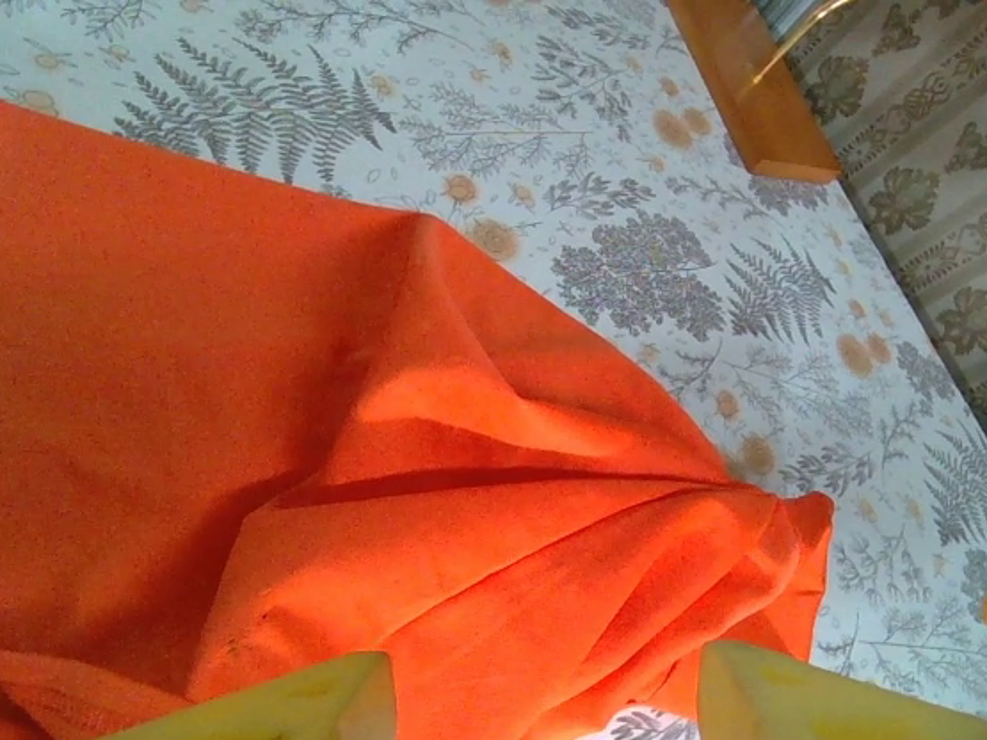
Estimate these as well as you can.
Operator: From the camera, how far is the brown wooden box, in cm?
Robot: I'd estimate 62 cm.
